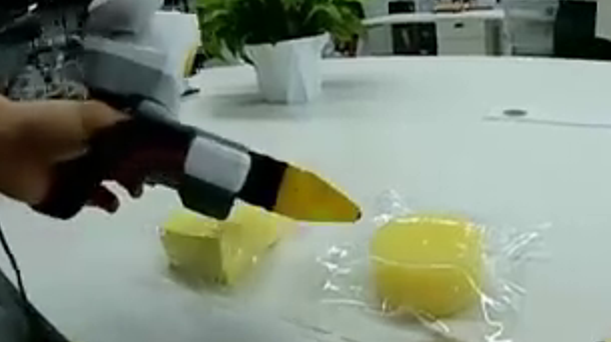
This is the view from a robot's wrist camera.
The round block at pixel x=429, y=265 has a width of 71 mm.
Of the squarish block at pixel x=215, y=241 and the potted plant, the one in front from the camera's view is the squarish block.
